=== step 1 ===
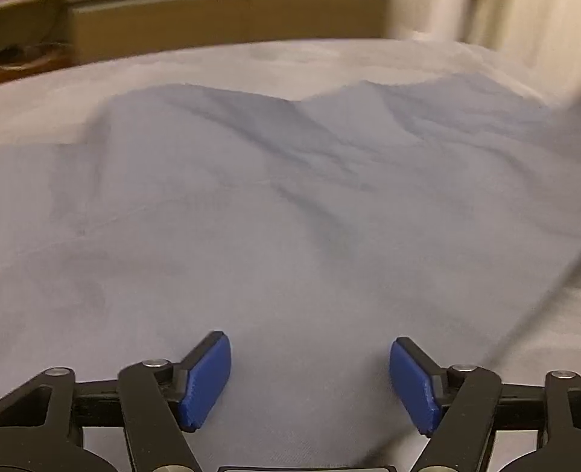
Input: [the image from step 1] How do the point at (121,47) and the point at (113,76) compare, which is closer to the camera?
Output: The point at (113,76).
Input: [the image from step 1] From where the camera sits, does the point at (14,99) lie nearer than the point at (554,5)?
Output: Yes.
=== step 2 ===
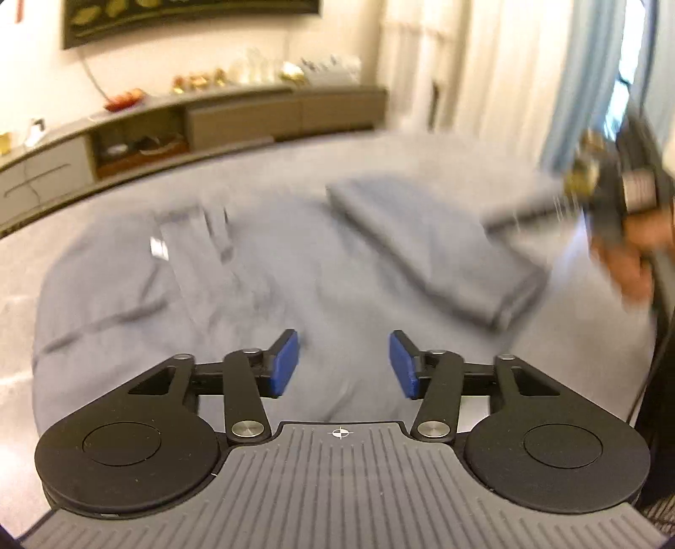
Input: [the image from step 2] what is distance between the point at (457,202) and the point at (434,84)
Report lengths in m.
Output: 1.82 m.
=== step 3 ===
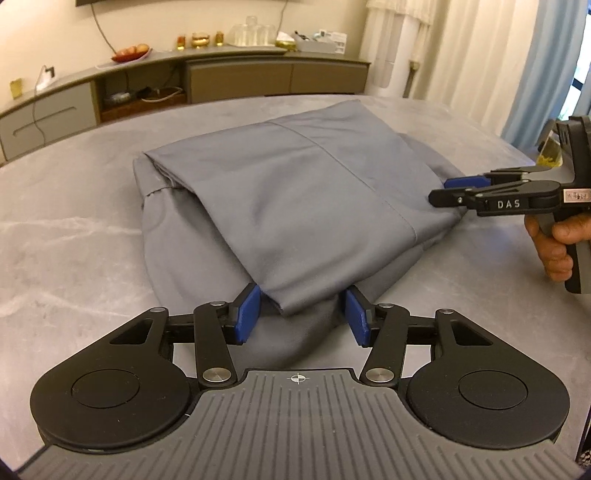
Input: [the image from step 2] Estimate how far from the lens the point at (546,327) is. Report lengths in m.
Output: 0.27 m.
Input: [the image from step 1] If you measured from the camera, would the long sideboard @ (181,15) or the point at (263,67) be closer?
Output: The point at (263,67).
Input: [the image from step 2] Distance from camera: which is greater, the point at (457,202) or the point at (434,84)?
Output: The point at (434,84).
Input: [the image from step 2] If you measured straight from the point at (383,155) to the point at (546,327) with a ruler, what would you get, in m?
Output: 0.44 m.
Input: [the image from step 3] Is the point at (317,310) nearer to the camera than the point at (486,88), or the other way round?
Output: The point at (317,310).
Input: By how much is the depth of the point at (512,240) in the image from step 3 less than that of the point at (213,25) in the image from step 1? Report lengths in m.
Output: 1.10 m.
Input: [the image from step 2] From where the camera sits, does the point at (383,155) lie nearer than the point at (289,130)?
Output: Yes.
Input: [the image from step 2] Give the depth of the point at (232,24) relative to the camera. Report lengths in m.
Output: 1.27 m.
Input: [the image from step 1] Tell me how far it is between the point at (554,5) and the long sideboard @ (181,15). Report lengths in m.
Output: 1.44 m.
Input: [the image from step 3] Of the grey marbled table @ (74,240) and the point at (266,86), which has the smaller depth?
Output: The grey marbled table @ (74,240).
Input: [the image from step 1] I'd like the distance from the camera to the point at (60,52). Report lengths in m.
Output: 1.26 m.
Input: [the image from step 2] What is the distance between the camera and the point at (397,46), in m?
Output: 1.60 m.
